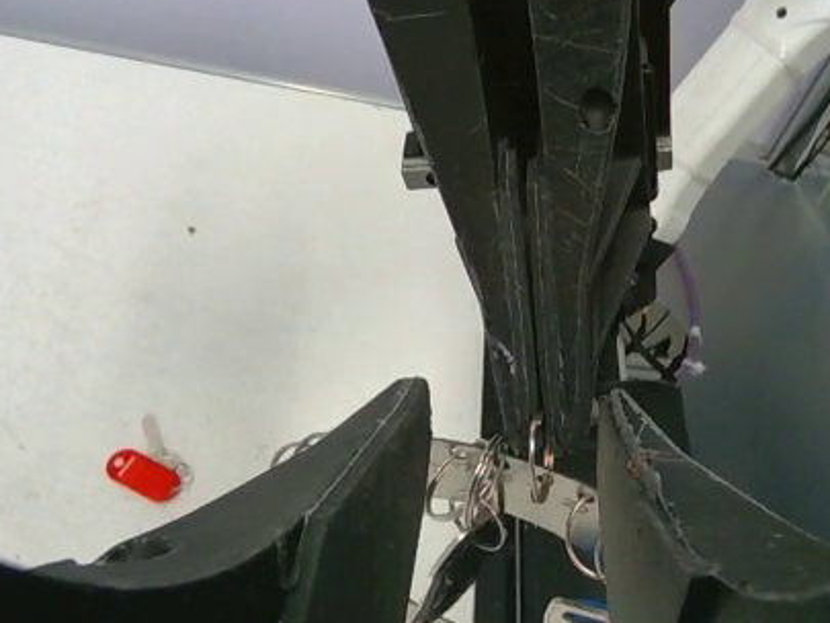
1. Would a move to the left bring the gripper in line with the red key @ (142, 472)?
Yes
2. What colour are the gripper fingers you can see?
They are black.
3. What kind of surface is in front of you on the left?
It is a plain white, mostly empty flat surface.
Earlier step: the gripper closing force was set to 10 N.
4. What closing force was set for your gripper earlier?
10 N
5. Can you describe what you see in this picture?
Black gripper fingers reach in around a metal strip hung with metal rings, beside a white surface where a key with a tag is lying.
